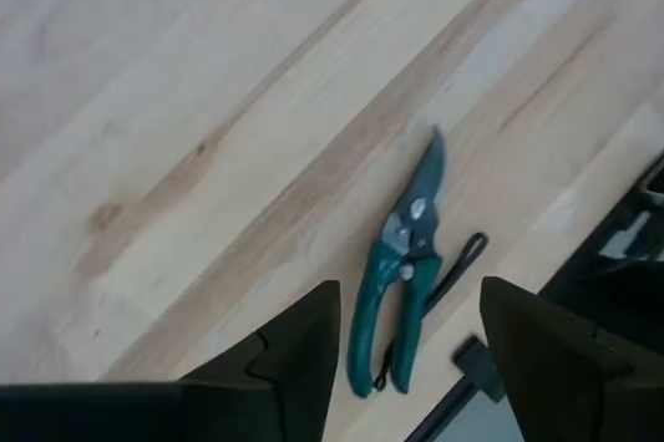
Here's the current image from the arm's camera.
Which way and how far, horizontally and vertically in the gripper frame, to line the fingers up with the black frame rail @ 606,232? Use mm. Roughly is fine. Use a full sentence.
To center the black frame rail @ 606,232 on the tool axis, the gripper moves 170 mm to the right and 57 mm down.
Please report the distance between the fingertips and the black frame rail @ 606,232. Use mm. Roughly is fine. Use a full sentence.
The straight-line distance between the gripper tips and the black frame rail @ 606,232 is 261 mm.
